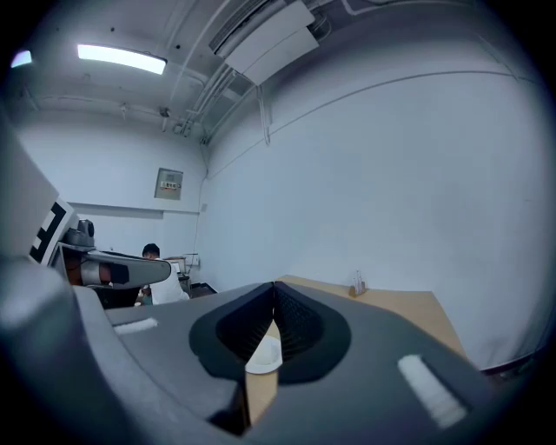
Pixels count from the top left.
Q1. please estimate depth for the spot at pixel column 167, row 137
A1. 64.9 in.

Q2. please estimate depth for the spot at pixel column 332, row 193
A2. 31.1 in.

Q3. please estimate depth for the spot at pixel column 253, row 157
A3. 52.4 in.

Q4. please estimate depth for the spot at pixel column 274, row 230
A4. 42.8 in.

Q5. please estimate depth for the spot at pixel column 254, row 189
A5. 50.7 in.

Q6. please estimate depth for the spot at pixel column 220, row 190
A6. 69.8 in.

